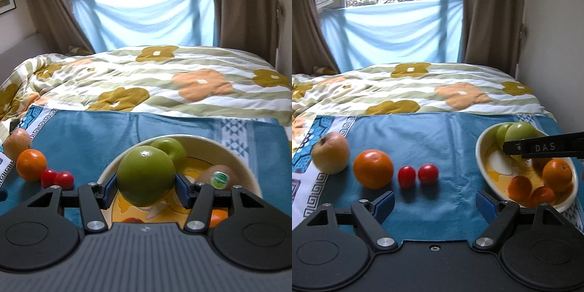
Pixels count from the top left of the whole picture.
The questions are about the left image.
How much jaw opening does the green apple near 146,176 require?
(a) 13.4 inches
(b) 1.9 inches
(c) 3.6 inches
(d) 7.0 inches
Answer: (b)
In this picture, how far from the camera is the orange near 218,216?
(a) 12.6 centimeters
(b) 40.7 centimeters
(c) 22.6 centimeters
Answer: (a)
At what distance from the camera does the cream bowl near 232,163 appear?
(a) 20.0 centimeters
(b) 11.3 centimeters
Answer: (a)
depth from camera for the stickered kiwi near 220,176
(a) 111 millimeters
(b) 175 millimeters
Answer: (b)
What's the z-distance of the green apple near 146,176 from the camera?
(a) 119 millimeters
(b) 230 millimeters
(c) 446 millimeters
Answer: (a)
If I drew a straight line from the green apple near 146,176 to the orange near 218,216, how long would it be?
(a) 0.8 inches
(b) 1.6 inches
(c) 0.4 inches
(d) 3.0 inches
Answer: (d)
